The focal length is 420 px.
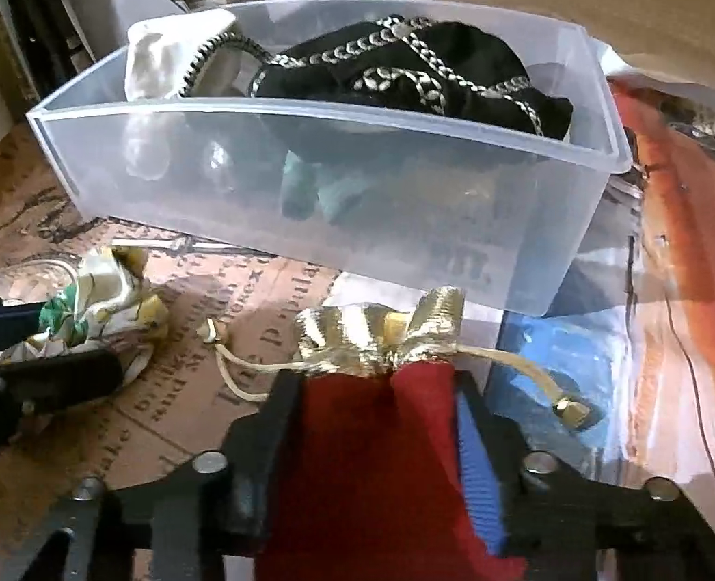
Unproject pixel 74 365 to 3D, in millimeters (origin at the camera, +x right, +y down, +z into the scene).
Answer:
(-96, 26, 118)

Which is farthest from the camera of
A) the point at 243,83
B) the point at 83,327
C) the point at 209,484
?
the point at 243,83

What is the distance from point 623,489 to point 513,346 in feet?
0.246

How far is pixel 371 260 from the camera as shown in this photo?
0.156 m

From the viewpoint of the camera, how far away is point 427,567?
7.8cm

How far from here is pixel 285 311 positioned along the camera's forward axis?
6.19 inches

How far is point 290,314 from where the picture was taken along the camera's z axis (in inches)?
6.16

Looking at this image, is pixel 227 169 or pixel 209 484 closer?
pixel 209 484

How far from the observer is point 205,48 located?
173mm

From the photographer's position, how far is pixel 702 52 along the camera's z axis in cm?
20.3

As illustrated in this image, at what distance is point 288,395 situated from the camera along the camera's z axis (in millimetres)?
101

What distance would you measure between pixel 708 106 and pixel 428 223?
30.5 cm

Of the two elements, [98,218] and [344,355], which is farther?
[98,218]

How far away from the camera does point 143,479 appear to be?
114 millimetres

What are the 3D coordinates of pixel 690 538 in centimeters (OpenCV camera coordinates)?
(5.9, 4.5, 4.8)

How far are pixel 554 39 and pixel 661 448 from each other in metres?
0.217

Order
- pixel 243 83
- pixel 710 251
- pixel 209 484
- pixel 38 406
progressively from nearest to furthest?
pixel 209 484 → pixel 38 406 → pixel 710 251 → pixel 243 83

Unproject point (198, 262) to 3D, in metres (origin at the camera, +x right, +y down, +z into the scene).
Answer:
(-0.072, -0.012, 0.183)

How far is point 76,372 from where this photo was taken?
118 millimetres

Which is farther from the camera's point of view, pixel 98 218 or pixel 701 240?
pixel 98 218

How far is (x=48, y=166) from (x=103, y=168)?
20.3 cm

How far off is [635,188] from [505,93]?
0.106m

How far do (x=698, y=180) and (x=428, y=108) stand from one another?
0.659 ft
